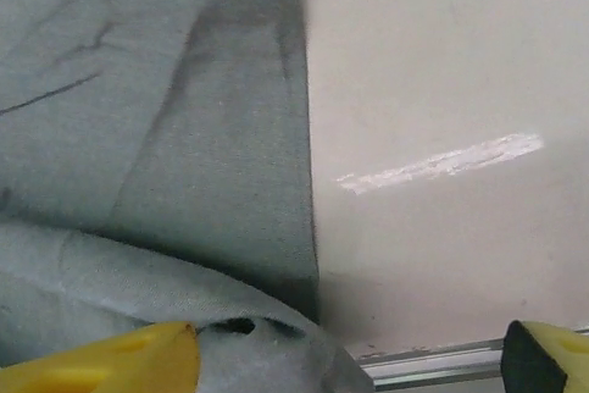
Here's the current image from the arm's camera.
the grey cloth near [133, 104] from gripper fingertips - 123 mm
